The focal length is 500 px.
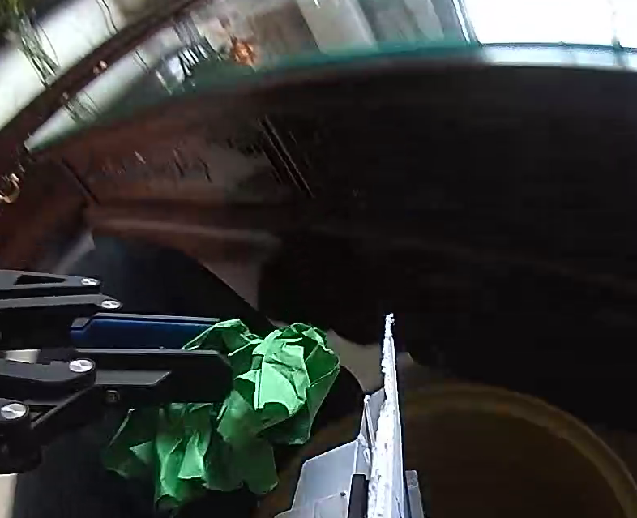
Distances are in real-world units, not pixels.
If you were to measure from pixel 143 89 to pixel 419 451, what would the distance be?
39.3cm

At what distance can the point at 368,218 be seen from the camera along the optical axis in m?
0.339

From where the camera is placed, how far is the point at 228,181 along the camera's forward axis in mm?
417

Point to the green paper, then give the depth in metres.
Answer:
(249, 412), 0.139 metres

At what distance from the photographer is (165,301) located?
31.9 centimetres

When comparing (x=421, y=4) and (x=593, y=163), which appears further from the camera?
(x=421, y=4)

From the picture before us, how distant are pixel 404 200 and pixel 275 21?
18.8 cm

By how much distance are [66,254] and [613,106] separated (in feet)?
5.529

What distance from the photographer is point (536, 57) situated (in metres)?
0.167

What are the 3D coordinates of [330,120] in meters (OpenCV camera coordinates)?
(0.005, -0.080, 0.278)

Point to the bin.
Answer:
(541,467)

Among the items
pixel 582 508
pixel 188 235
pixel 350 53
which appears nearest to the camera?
pixel 350 53

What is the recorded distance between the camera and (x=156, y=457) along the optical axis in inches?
6.03

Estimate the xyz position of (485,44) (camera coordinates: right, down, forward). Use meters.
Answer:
(0.063, -0.090, 0.181)

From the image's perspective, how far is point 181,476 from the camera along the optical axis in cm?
14.5

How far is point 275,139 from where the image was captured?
0.331m

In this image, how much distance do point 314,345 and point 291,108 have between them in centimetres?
17.4

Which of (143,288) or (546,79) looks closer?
(546,79)

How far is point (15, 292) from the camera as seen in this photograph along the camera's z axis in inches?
7.18
